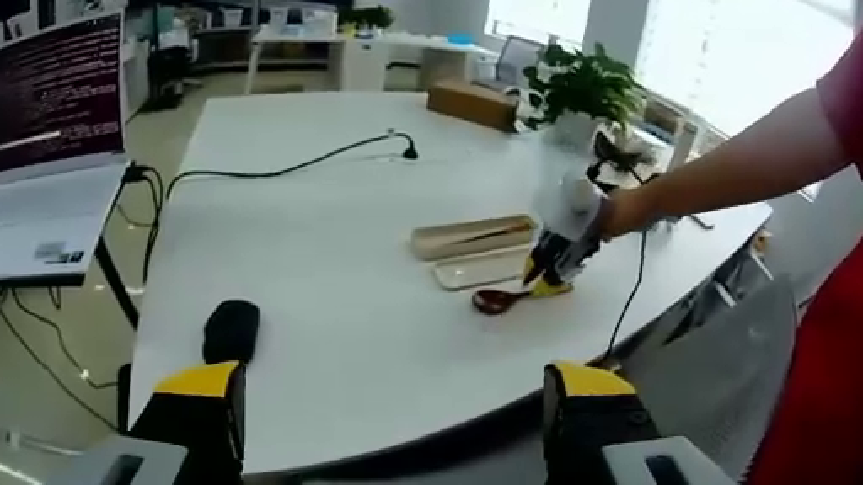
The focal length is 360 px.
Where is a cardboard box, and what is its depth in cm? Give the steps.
Position in the image: (460, 100)
Endpoints: (430, 91), (515, 115)
Apparent span = sqrt((515 - 430)^2 + (115 - 91)^2) = 88 px
Physical span ≈ 29.7 cm
Depth = focal length * physical span / apparent span = 360 * 29.7 / 88 = 121.5 cm
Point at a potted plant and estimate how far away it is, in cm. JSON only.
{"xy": [584, 91], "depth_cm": 104.8}
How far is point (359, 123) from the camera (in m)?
1.017
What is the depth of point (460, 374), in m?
0.376
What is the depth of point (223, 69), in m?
4.853
